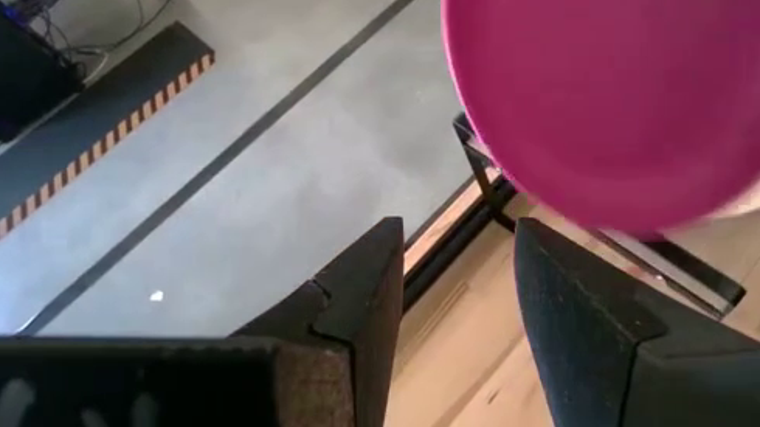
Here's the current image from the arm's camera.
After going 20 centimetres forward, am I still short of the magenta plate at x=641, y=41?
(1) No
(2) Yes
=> 1
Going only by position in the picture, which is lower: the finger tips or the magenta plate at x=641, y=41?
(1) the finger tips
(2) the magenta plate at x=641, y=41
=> 1
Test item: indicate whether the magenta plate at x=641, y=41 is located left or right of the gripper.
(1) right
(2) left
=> 1
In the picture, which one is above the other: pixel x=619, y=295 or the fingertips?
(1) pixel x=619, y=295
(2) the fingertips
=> 2
